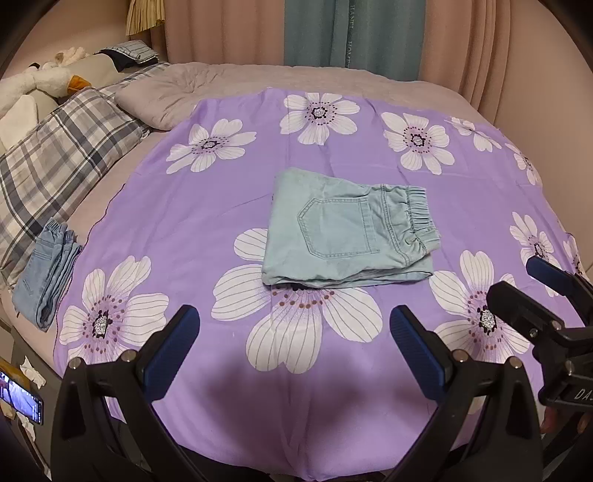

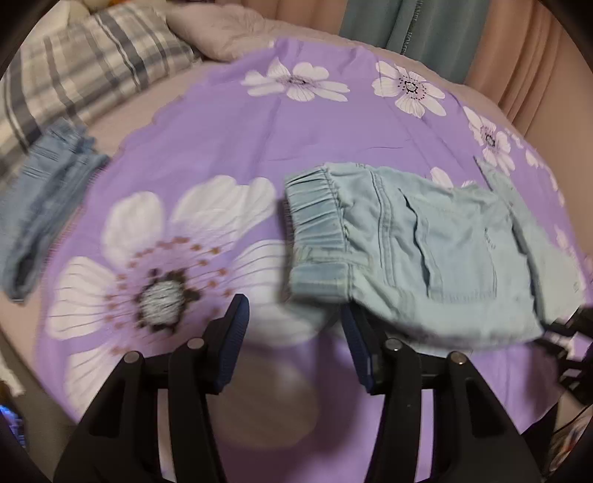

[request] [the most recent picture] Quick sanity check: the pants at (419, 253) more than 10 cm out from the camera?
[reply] yes
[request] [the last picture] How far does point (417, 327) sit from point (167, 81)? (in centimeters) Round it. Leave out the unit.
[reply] 64
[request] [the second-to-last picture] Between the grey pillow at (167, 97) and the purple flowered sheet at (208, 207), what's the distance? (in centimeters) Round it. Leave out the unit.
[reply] 63
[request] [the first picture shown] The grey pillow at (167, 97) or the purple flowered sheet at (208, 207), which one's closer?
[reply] purple flowered sheet
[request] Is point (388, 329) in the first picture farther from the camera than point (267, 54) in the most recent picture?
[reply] no
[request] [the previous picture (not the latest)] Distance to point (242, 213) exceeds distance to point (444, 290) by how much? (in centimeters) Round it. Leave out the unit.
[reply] 10
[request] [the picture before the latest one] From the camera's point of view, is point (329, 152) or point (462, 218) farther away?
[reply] point (329, 152)
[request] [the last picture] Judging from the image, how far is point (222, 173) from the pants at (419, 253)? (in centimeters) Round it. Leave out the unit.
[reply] 19
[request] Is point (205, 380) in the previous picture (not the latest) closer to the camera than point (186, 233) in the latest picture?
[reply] no
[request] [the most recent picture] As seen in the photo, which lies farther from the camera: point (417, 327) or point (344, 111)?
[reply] point (344, 111)
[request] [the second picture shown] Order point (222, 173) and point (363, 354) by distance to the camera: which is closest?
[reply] point (363, 354)
